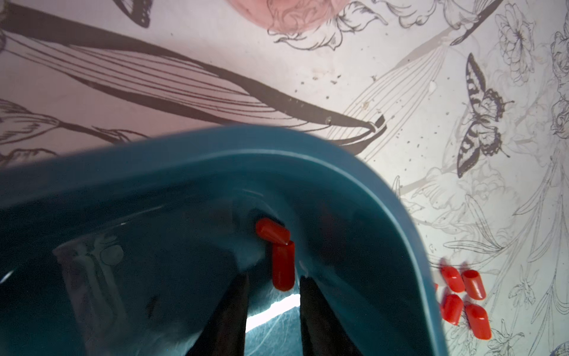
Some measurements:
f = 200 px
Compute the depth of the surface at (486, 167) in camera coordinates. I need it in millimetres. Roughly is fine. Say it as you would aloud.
one hundred fifty-five millimetres
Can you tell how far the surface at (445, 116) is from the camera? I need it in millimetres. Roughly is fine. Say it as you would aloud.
one hundred forty millimetres
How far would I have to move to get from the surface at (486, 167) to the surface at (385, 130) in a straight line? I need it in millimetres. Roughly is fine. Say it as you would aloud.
one hundred three millimetres
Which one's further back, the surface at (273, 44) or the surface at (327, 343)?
the surface at (273, 44)
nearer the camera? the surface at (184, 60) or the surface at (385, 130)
the surface at (184, 60)
